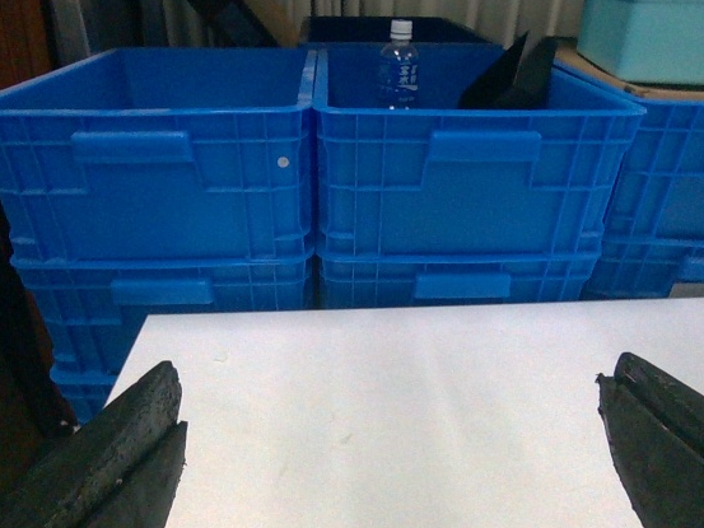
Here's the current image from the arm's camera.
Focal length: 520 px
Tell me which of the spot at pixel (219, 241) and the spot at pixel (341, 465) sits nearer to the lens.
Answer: I'd say the spot at pixel (341, 465).
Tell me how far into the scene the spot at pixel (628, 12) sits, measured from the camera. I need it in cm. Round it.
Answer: It's about 58 centimeters away.
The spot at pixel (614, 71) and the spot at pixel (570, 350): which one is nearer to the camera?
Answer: The spot at pixel (570, 350) is in front.
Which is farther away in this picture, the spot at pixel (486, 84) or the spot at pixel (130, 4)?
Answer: The spot at pixel (130, 4) is deeper.
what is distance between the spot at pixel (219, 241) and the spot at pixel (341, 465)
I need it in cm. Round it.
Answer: Best guess: 25 centimeters.
